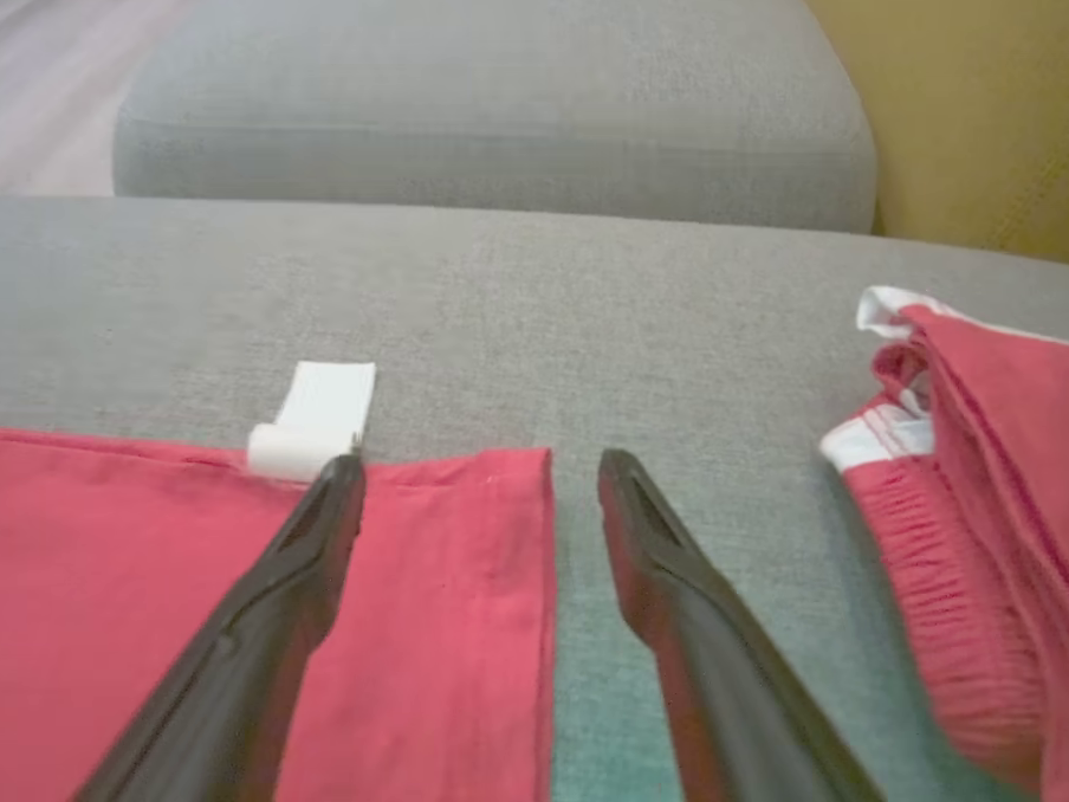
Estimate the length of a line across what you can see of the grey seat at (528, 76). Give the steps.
Real size ≈ 50.3 cm
Edges: (149, 58), (855, 93)
Apparent size = √((855 - 149)² + (93 - 58)²) = 707 px
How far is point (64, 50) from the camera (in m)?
1.243
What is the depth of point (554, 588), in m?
0.143
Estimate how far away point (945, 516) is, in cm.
12.4
